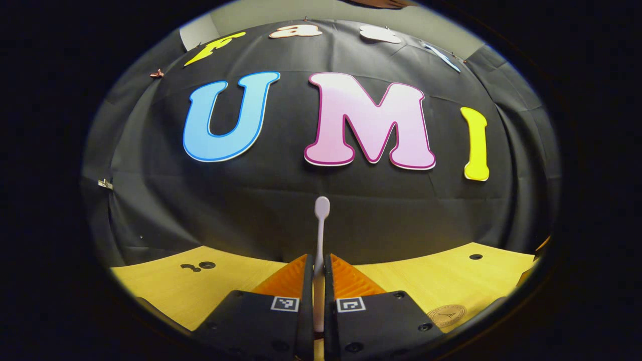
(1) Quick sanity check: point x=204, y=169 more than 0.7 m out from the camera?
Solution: No.
